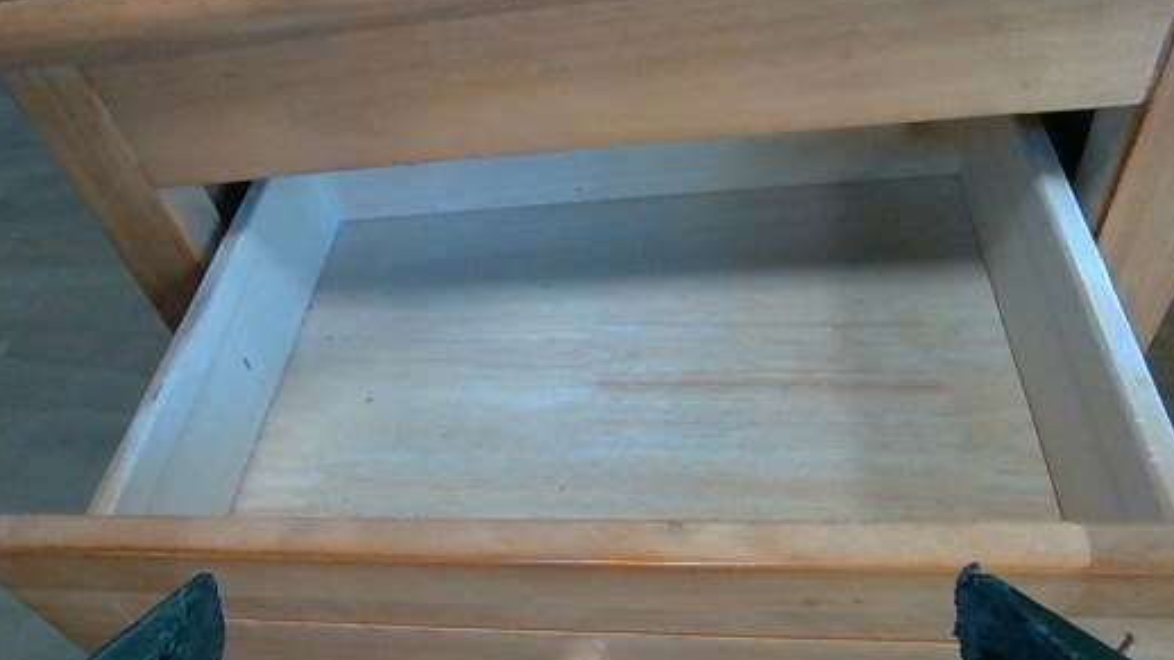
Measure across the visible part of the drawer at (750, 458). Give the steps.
True size ≈ 34.3 cm
Edges: (93, 502), (1169, 430)
Size in pixels = √((1169 - 93)² + (502 - 430)²) = 1078 px
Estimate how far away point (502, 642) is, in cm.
27.1
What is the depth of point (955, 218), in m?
0.422
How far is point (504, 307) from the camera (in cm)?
44.7
